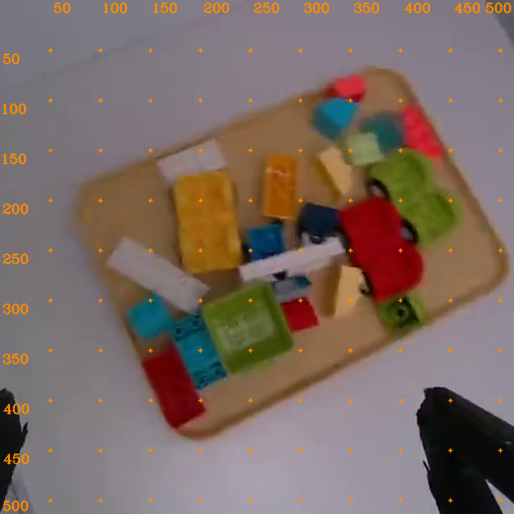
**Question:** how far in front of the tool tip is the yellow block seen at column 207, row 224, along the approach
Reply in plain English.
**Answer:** Roughly 29.7 centimeters ahead of the tips.

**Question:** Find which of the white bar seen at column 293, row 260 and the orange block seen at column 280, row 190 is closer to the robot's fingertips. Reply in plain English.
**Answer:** It's the white bar.

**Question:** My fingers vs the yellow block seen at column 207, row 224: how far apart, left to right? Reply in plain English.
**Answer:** For the yellow block seen at column 207, row 224: 1.2 centimeters to the left.

